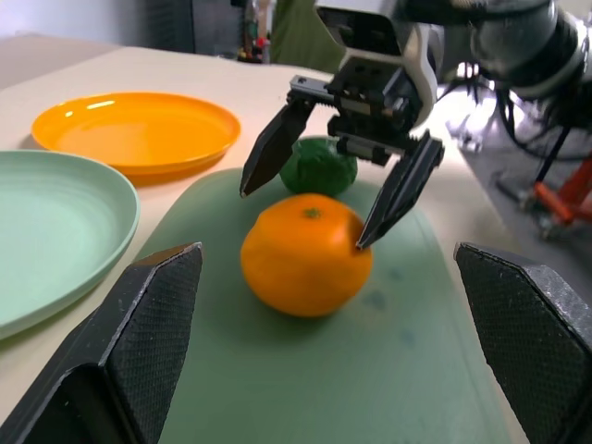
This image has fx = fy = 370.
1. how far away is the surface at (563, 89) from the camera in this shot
Depth: 28.9 centimeters.
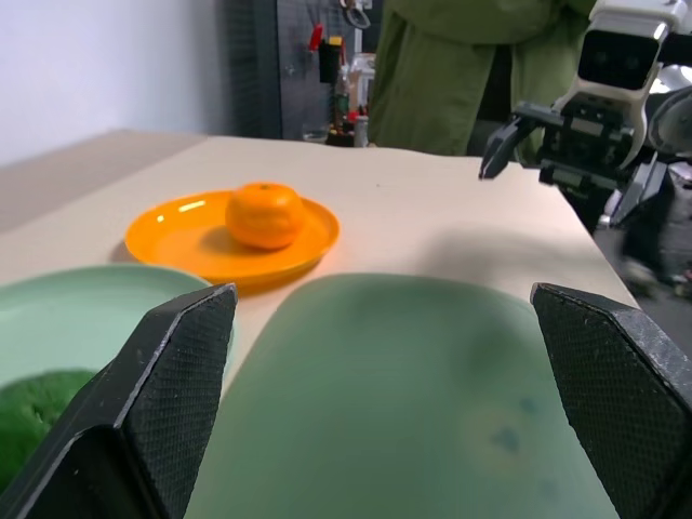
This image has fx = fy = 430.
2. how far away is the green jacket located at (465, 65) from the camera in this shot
Depth: 84.3 centimeters.
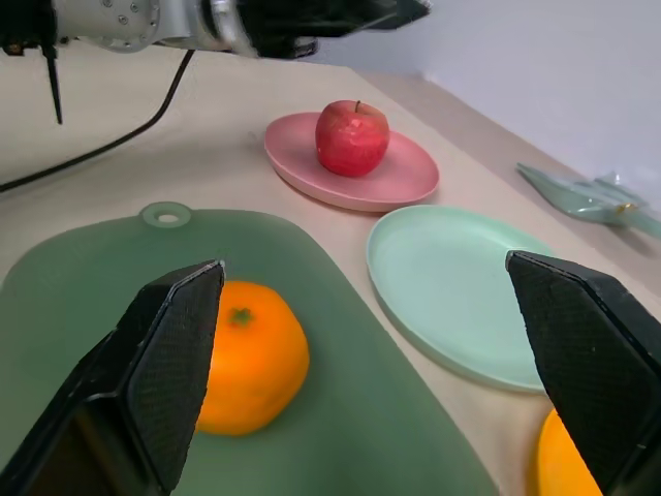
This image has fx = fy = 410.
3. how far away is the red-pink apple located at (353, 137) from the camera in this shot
Depth: 40.4 centimeters.
